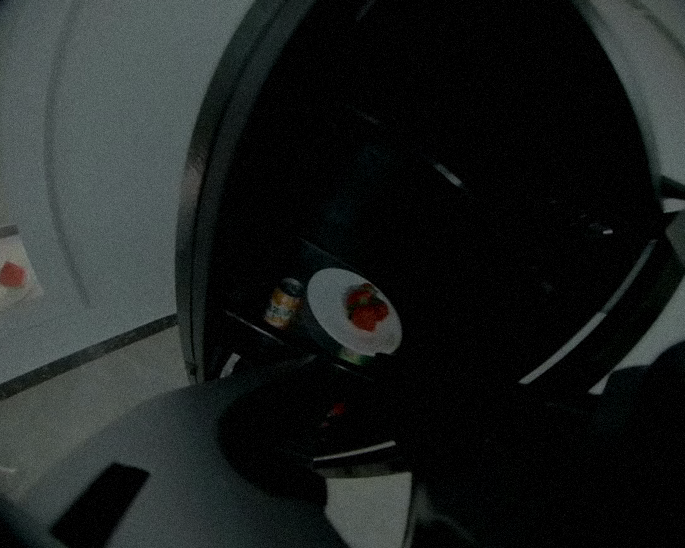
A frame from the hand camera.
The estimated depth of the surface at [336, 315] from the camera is 0.247 meters.
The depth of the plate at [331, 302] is 0.261 meters.
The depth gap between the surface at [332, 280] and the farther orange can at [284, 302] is 0.106 meters.
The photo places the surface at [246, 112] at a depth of 0.073 meters.
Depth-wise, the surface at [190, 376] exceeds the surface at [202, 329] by 0.058 meters.
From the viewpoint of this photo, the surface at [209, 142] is 0.079 meters away.
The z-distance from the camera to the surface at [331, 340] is 0.215 meters.
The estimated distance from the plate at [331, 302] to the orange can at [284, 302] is 0.173 meters.
